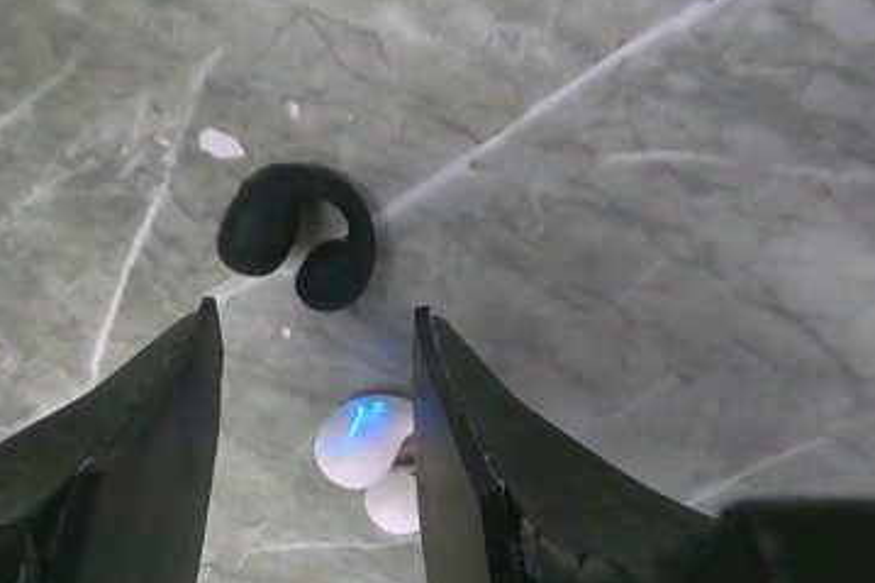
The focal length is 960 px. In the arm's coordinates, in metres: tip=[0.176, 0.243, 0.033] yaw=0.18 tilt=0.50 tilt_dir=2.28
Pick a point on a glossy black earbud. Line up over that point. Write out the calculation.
Glossy black earbud: at (262, 223)
Going straight down, the gripper lands at: (343, 283)
Gap right in the picture ~ -0.013 m
Gap up in the picture ~ 0.011 m
Picture right, in the arm's axes = (cos(yaw), sin(yaw)) = (cos(0.18), sin(0.18)) = (0.984, 0.179)
Picture up, in the arm's axes = (-sin(yaw), cos(yaw)) = (-0.179, 0.984)
Move = gap right * picture right + gap up * picture up = -0.013 * (0.984, 0.179) + 0.011 * (-0.179, 0.984) = (-0.015, 0.008) m
Goal = tip + move = (0.176, 0.243) + (-0.015, 0.008) = (0.161, 0.251) m
Distance to move = sqrt((-0.015)**2 + 0.008**2) = 0.017 m
Lined up already (within 0.02 m)? 0.017 < 0.02, so yes
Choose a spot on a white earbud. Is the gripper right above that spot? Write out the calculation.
White earbud: at (359, 442)
Going straight down, the gripper lands at: (343, 283)
Gap right in the picture ~ 0.005 m
Gap up in the picture ~ -0.029 m
Picture right, in the arm's axes = (cos(yaw), sin(yaw)) = (cos(0.18), sin(0.18)) = (0.984, 0.179)
Picture up, in the arm's axes = (-sin(yaw), cos(yaw)) = (-0.179, 0.984)
Move = gap right * picture right + gap up * picture up = 0.005 * (0.984, 0.179) + (-0.029) * (-0.179, 0.984) = (0.010, -0.028) m
Goal = tip + move = (0.176, 0.243) + (0.010, -0.028) = (0.186, 0.215) m
Distance to move = sqrt(0.010**2 + (-0.028)**2) = 0.030 m
Lined up (within 0.02 m)? 0.030 >= 0.02, so no
